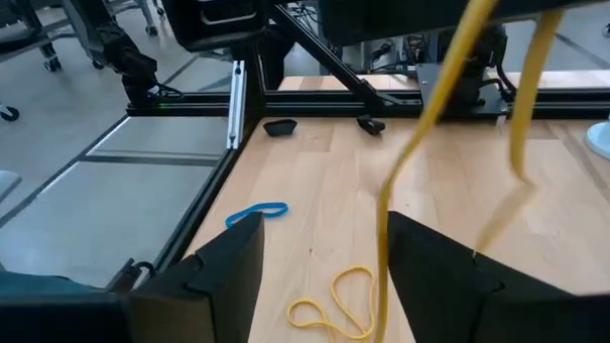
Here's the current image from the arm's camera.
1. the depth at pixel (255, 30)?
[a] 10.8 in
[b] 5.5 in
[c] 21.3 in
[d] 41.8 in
[b] 5.5 in
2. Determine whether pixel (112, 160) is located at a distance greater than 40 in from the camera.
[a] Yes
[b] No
[a] Yes
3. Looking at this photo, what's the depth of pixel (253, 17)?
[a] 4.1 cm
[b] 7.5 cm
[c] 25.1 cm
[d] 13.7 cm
[d] 13.7 cm
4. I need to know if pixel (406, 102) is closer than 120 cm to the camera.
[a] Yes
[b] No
[a] Yes
